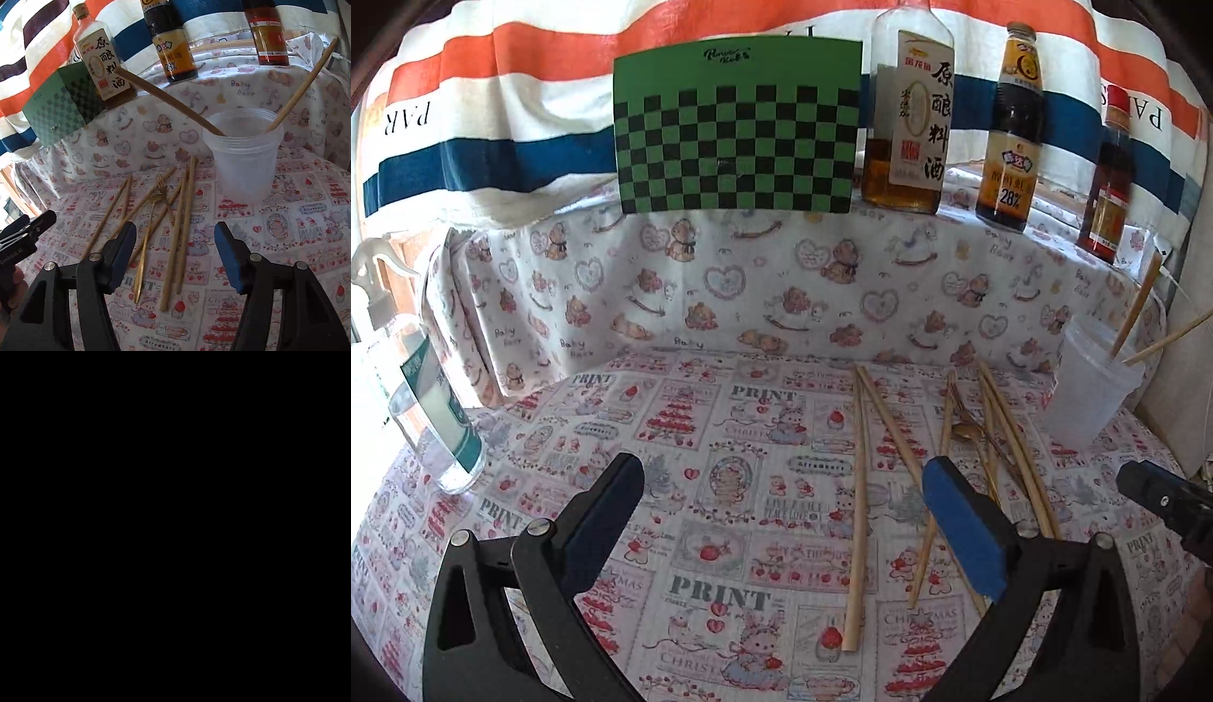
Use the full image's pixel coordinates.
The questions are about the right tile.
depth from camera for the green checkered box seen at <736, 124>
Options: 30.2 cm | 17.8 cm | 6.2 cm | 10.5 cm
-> 17.8 cm
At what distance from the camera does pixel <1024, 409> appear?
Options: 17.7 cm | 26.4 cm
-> 26.4 cm
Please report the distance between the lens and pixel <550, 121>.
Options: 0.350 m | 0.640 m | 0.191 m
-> 0.191 m
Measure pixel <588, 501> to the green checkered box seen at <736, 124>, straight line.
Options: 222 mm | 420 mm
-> 222 mm
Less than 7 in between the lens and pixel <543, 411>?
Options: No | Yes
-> No
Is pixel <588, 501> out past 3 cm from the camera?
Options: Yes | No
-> Yes
